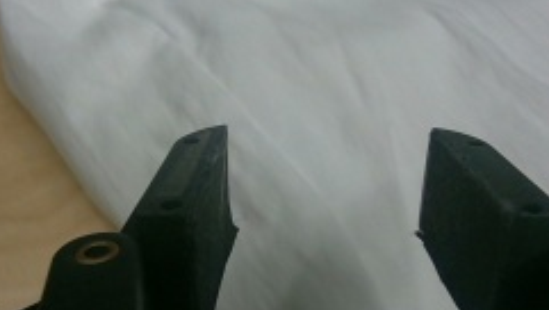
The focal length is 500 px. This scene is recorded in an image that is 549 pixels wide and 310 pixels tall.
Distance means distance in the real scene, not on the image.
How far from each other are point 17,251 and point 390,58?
164 millimetres

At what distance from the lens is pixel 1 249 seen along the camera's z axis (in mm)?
170

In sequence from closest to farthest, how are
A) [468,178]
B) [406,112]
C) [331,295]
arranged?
[468,178]
[331,295]
[406,112]

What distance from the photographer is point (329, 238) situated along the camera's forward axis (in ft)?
0.547

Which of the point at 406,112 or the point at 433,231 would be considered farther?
the point at 406,112

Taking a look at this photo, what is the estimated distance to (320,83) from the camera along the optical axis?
207 millimetres

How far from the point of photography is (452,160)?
0.090 metres

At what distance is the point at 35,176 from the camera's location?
18.8 cm

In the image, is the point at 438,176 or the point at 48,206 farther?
the point at 48,206

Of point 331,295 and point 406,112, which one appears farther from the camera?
point 406,112

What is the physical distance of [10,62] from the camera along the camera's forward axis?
0.218m

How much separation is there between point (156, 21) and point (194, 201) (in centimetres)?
16.8

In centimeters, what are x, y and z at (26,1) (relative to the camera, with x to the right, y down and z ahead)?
(-11.5, -7.1, 22.9)

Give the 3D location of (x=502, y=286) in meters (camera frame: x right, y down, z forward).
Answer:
(0.034, 0.020, 0.074)

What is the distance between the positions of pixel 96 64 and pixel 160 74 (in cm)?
2.9

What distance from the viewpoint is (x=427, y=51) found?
21.8 centimetres

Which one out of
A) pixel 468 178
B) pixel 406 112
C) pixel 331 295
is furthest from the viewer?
pixel 406 112

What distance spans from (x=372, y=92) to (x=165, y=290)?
0.148 m

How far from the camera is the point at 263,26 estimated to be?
0.227m

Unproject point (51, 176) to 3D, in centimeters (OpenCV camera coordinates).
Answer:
(-8.4, 0.8, 18.8)

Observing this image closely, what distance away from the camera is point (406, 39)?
0.222m

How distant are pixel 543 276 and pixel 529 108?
5.82 inches

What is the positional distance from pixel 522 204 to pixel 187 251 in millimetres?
51
